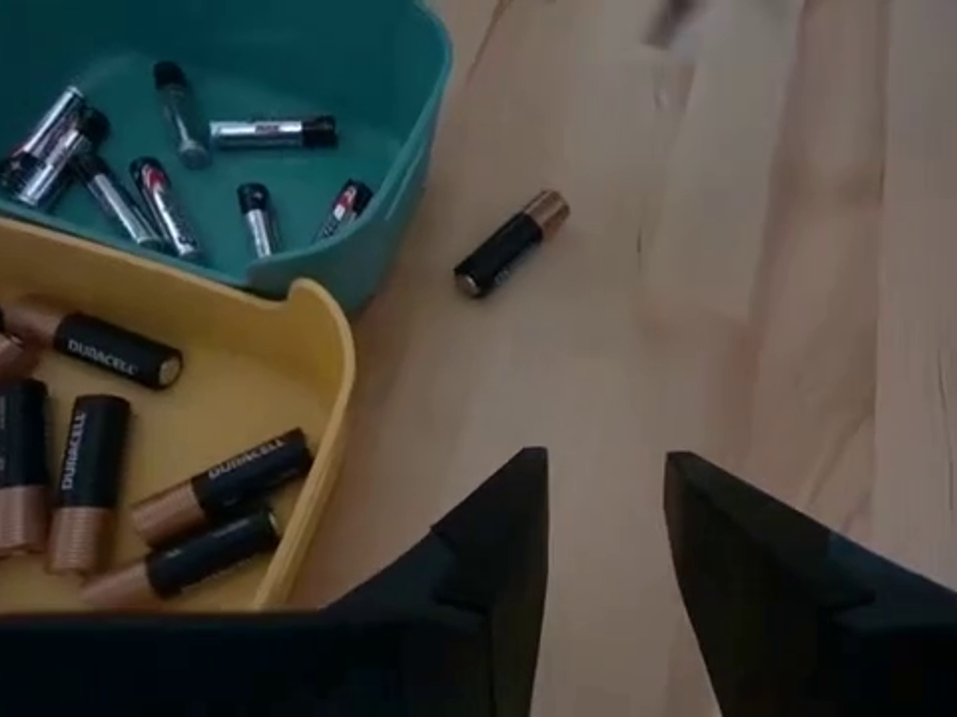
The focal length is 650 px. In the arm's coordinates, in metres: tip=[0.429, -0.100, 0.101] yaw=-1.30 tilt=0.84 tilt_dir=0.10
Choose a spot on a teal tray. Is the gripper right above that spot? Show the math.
Teal tray: at (282, 58)
Spot straight below the gripper: (524, 571)
Offset right in the picture ~ -0.096 m
Offset up in the picture ~ 0.172 m
Picture right, in the arm's axes = (cos(yaw), sin(yaw)) = (cos(-1.30), sin(-1.30)) = (0.267, -0.964)
Picture up, in the arm's axes = (-sin(yaw), cos(yaw)) = (0.964, 0.267)
Move = offset right * picture right + offset up * picture up = -0.096 * (0.267, -0.964) + 0.172 * (0.964, 0.267) = (0.140, 0.138) m
Target = tip + move = (0.429, -0.100) + (0.140, 0.138) = (0.569, 0.038) m
Length of the move = sqrt(0.140**2 + 0.138**2) = 0.197 m
Lined up (within 0.02 m)? 0.197 >= 0.02, so no
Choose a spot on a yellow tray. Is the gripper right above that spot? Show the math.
Yellow tray: at (268, 377)
Spot straight below the gripper: (524, 571)
Offset right in the picture ~ -0.082 m
Offset up in the picture ~ 0.055 m
Picture right, in the arm's axes = (cos(yaw), sin(yaw)) = (cos(-1.30), sin(-1.30)) = (0.267, -0.964)
Picture up, in the arm's axes = (-sin(yaw), cos(yaw)) = (0.964, 0.267)
Move = offset right * picture right + offset up * picture up = -0.082 * (0.267, -0.964) + 0.055 * (0.964, 0.267) = (0.031, 0.094) m
Target = tip + move = (0.429, -0.100) + (0.031, 0.094) = (0.460, -0.006) m
Length of the move = sqrt(0.031**2 + 0.094**2) = 0.099 m
Lined up (within 0.02 m)? 0.099 >= 0.02, so no
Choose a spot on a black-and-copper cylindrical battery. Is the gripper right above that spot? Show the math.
Black-and-copper cylindrical battery: at (90, 477)
Spot straight below the gripper: (524, 571)
Offset right in the picture ~ -0.120 m
Offset up in the picture ~ 0.019 m
Picture right, in the arm's axes = (cos(yaw), sin(yaw)) = (cos(-1.30), sin(-1.30)) = (0.267, -0.964)
Picture up, in the arm's axes = (-sin(yaw), cos(yaw)) = (0.964, 0.267)
Move = offset right * picture right + offset up * picture up = -0.120 * (0.267, -0.964) + 0.019 * (0.964, 0.267) = (-0.014, 0.121) m
Target = tip + move = (0.429, -0.100) + (-0.014, 0.121) = (0.415, 0.021) m
Length of the move = sqrt((-0.014)**2 + 0.121**2) = 0.122 m
Lined up (within 0.02 m)? 0.122 >= 0.02, so no
